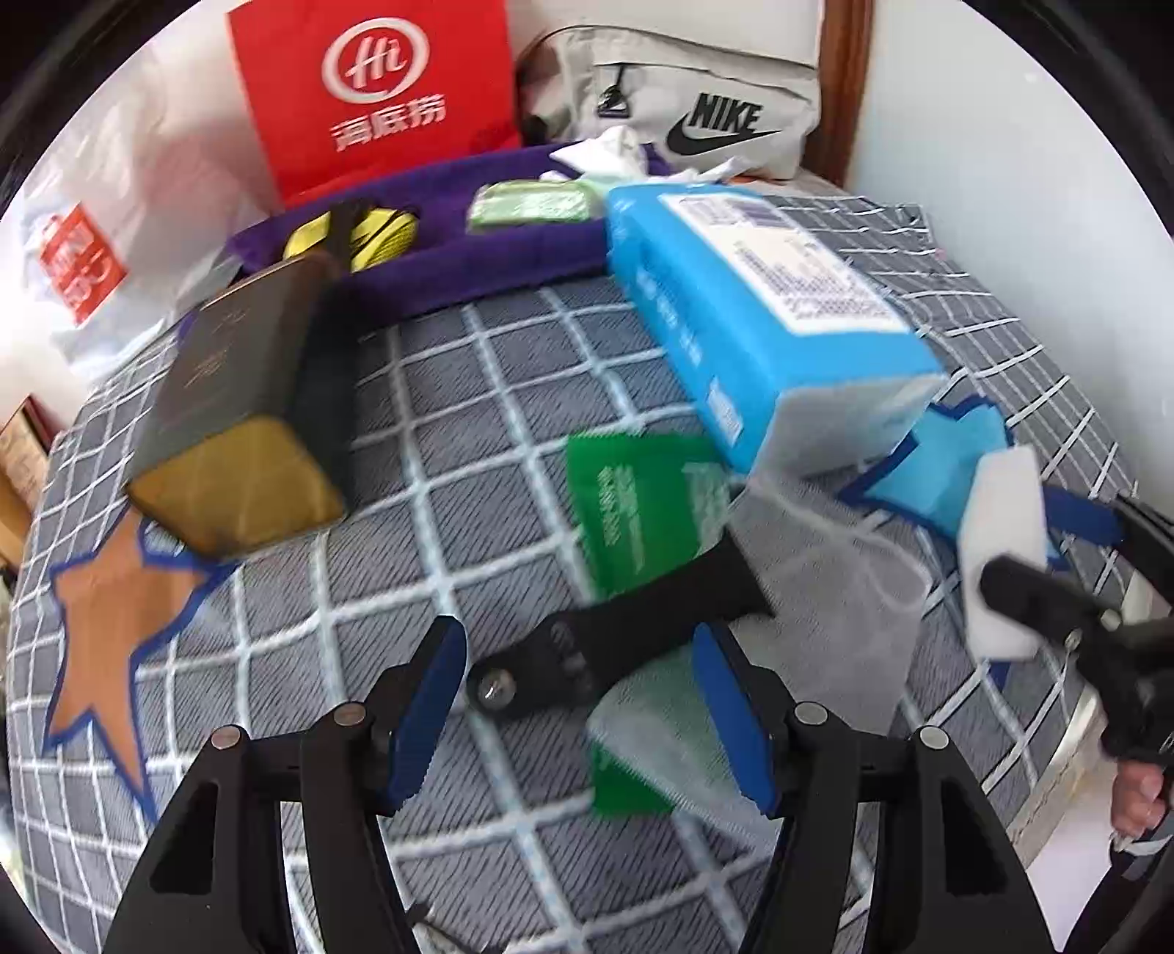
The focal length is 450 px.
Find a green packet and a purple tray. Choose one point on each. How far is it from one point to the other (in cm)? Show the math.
Green packet: at (639, 507), depth ≈ 15.1 cm
Purple tray: at (456, 265), depth ≈ 19.8 cm
Offset in the image plane ≈ 14.8 cm
Depth offset = 19.8 - 15.1 = 4.7 cm
Straight-line distance = sqrt(offset in the image plane^2 + depth offset^2) = sqrt(14.8^2 + 4.7^2) = 15.5 cm
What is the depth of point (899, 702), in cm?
11.4
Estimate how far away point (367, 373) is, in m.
0.19
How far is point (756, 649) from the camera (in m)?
0.12
